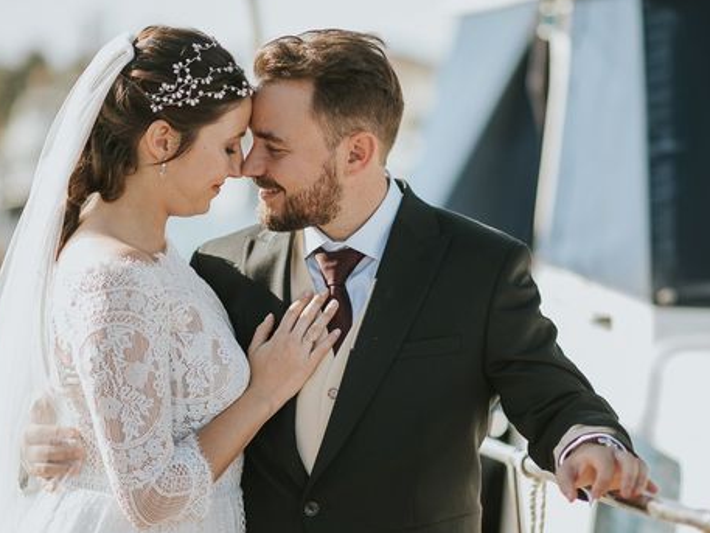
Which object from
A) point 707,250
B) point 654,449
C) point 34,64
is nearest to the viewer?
point 654,449

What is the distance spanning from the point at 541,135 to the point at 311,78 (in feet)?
8.75

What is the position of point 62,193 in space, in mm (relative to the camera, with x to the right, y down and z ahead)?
(-543, -135, 2476)

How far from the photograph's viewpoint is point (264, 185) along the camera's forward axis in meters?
2.55

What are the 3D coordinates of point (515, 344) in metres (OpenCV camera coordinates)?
(0.29, 0.14, 2.42)

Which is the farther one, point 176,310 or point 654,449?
point 654,449

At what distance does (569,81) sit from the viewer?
461cm

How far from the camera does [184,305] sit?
240 cm

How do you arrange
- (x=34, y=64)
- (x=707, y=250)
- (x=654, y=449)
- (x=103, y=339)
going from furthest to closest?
(x=34, y=64) > (x=707, y=250) > (x=654, y=449) > (x=103, y=339)

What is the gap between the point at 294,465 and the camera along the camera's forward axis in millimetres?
2431

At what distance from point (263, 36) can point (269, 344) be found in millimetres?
3927

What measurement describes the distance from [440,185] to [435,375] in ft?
9.51

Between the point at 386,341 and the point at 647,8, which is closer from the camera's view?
the point at 386,341

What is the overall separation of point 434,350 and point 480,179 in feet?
9.28

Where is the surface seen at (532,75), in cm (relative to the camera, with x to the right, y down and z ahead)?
(68, -74, 507)

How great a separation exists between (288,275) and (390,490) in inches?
18.7

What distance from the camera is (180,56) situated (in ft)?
8.03

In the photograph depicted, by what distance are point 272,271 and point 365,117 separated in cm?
35

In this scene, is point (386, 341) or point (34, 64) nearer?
point (386, 341)

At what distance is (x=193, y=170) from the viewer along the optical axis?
8.03ft

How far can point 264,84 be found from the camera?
259 cm

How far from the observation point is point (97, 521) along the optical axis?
2397 millimetres

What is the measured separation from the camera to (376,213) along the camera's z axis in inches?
103
